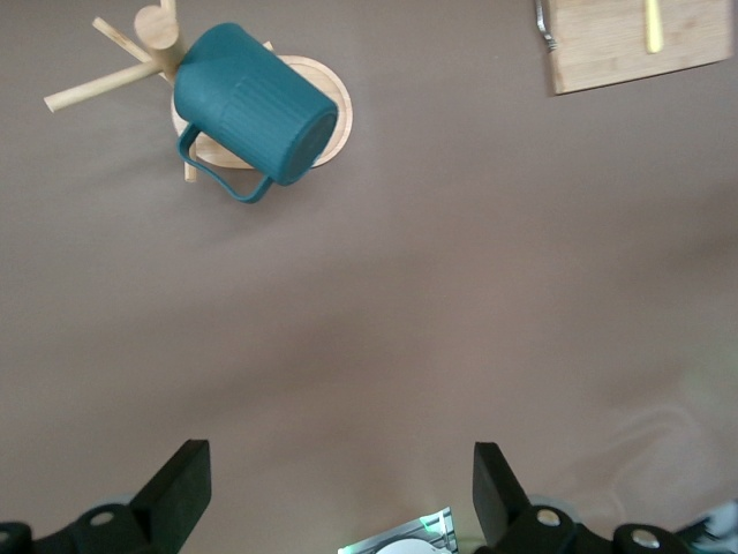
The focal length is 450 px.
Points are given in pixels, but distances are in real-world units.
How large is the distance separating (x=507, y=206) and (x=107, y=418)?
62.9 centimetres

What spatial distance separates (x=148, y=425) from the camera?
59.1 cm

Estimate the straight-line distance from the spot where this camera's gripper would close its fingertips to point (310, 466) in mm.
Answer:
551

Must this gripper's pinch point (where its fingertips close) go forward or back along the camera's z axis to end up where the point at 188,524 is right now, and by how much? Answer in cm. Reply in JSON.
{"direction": "back", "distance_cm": 3.0}

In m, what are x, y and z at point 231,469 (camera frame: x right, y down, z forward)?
(-0.201, 0.266, 0.633)

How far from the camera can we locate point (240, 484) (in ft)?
2.103

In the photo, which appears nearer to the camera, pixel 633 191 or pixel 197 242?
pixel 197 242

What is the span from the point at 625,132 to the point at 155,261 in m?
0.726

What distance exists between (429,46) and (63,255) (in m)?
0.535

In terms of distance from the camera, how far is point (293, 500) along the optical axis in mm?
668

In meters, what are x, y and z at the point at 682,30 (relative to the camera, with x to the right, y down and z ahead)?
(0.475, -0.386, 0.681)

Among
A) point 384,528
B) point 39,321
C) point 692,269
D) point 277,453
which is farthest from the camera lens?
point 692,269

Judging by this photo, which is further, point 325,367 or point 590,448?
point 590,448

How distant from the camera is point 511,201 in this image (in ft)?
2.214

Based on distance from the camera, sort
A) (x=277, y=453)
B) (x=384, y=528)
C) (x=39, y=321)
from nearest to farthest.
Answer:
(x=39, y=321)
(x=277, y=453)
(x=384, y=528)

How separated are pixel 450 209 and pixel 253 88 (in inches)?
15.67

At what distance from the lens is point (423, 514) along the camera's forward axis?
736 millimetres

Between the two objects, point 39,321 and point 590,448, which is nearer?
point 39,321

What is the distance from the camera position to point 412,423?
69.8cm

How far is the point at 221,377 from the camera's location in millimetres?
606

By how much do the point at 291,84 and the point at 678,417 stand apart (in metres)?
0.934

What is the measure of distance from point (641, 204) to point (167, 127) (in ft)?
2.393

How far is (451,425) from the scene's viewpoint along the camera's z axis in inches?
28.26

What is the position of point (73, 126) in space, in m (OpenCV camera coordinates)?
(-0.344, -0.179, 0.509)

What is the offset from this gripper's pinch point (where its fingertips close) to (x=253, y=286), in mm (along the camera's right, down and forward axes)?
(-149, -56, 431)

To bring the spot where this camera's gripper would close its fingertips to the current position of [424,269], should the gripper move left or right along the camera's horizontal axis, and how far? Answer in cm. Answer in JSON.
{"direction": "right", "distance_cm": 8.7}

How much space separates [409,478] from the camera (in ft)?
2.350
